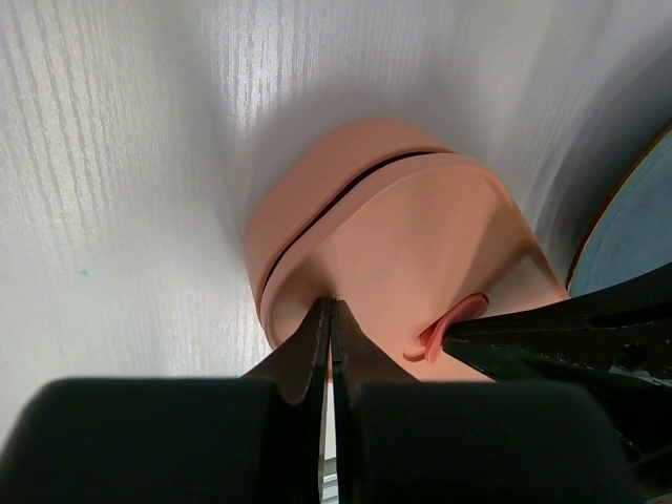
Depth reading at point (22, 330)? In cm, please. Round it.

Approximately 17 centimeters.

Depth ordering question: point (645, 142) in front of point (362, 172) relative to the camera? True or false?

False

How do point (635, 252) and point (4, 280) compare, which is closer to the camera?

That would be point (4, 280).

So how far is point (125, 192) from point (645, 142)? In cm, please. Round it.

28 centimeters

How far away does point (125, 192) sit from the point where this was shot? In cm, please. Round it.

Depth: 15 centimeters.

